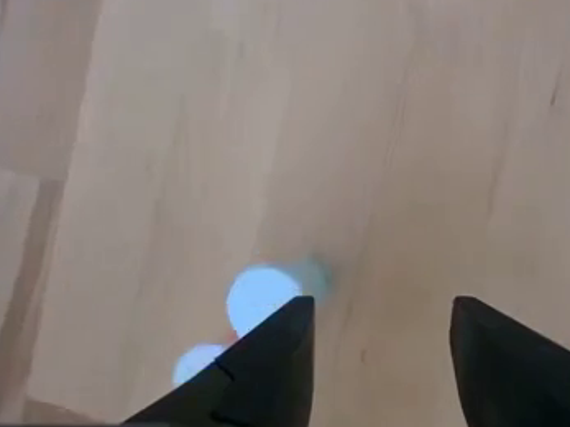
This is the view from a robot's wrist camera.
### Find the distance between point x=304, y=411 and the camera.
3.6 inches

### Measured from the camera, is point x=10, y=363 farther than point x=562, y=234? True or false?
true

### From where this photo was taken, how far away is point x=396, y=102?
8.7 inches

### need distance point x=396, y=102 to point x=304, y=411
6.3 inches

